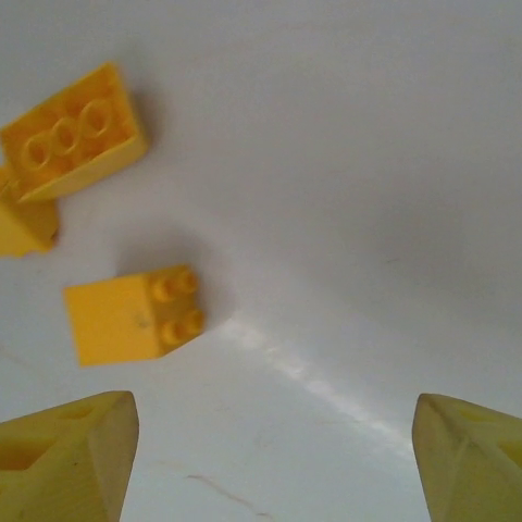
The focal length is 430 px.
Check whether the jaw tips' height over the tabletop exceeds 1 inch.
Yes
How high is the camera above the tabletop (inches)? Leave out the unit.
6.3
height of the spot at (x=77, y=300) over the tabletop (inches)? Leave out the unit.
1.2
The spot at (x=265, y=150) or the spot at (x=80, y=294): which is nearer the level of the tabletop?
spot at (x=265, y=150)
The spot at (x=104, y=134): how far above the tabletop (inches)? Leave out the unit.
0.8
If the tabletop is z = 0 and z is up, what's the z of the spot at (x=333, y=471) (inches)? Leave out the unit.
0.0
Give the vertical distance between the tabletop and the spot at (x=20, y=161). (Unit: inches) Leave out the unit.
0.8
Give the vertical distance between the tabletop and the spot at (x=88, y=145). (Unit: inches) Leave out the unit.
0.8
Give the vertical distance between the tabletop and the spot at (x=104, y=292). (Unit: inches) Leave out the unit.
1.2
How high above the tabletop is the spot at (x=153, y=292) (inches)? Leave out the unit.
1.1
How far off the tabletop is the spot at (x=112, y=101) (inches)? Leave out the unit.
0.8
